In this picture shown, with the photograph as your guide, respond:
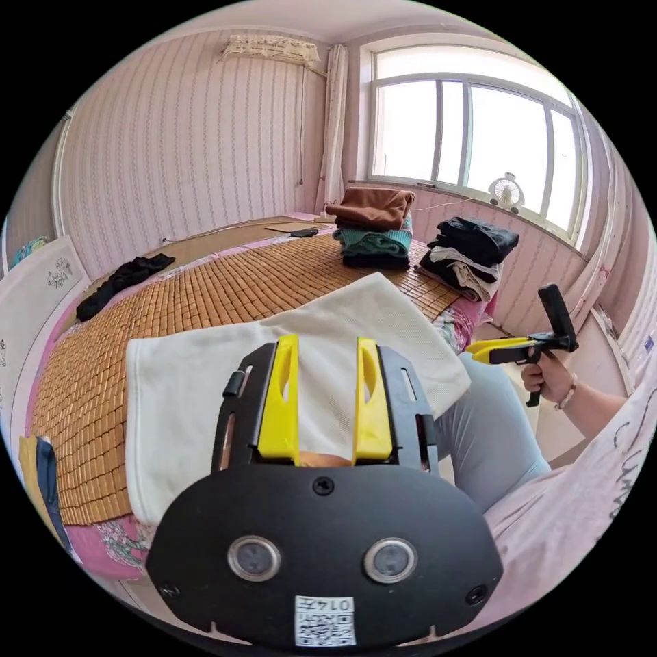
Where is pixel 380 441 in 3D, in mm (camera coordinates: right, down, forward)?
(18, 40, 64)

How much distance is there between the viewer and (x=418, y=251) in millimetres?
892

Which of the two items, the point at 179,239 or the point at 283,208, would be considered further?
the point at 283,208

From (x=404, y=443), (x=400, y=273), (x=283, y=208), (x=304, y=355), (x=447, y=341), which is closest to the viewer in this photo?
(x=404, y=443)

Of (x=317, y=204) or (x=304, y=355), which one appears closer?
(x=304, y=355)

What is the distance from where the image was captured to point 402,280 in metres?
0.635

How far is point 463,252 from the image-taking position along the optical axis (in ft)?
1.760

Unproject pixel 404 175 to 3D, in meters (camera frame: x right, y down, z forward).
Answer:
(0.760, -1.648, 1.493)

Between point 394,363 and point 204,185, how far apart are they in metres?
2.254

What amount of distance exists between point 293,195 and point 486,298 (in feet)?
7.412

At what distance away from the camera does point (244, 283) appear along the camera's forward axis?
2.043ft

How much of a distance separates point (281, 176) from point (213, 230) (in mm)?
957

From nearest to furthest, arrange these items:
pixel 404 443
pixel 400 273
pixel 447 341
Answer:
pixel 404 443 → pixel 447 341 → pixel 400 273

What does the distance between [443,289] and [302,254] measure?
0.617 meters

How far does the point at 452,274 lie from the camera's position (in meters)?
0.587

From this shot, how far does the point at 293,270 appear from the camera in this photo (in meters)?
0.698

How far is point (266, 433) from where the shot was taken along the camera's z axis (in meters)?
0.065

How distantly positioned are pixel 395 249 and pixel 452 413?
21.16 inches

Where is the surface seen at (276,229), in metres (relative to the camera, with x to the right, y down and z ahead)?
(-0.398, -0.769, 1.251)

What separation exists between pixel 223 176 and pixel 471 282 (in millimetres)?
2214

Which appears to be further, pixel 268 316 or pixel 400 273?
pixel 400 273

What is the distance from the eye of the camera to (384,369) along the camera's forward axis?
9.5 centimetres

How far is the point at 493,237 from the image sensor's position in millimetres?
434
